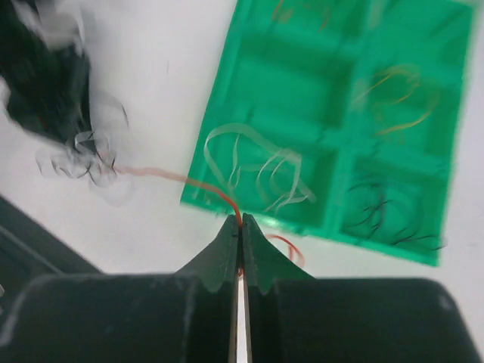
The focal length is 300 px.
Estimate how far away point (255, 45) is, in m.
0.40
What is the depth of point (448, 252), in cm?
43.4
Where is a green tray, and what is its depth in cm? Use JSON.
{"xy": [328, 128], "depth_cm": 35.1}
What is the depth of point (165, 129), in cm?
40.6
